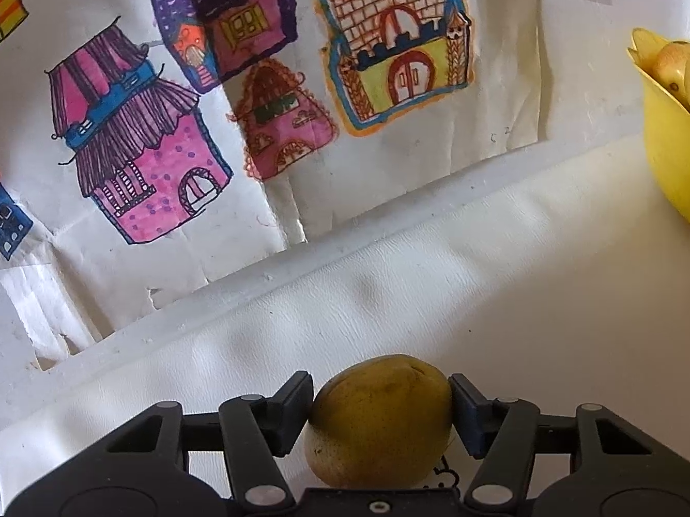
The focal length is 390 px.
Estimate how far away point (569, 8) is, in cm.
17.9
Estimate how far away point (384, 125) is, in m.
0.193
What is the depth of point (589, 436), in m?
0.072
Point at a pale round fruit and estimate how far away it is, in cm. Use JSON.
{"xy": [382, 419], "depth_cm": 11.1}
